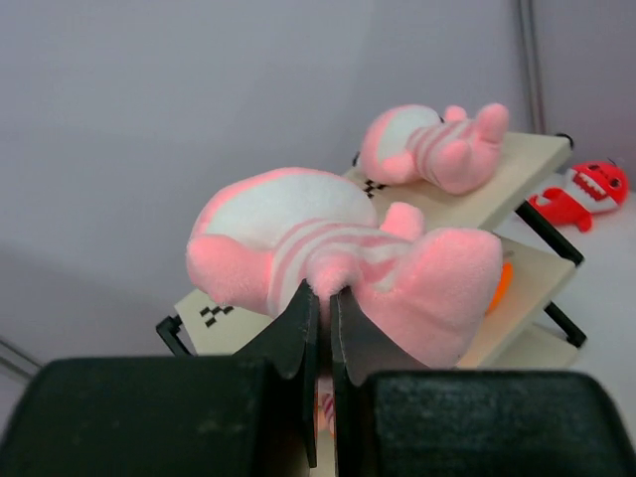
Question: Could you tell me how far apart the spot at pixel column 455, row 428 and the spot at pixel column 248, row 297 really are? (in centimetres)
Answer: 15.4 cm

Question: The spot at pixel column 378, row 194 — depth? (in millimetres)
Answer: 502 mm

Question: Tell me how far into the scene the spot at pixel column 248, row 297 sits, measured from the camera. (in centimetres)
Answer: 17.7 cm

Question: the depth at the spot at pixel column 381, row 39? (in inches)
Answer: 28.8 in

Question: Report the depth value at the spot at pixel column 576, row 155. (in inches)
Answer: 38.8 in

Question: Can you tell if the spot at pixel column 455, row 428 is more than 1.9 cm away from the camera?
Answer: yes

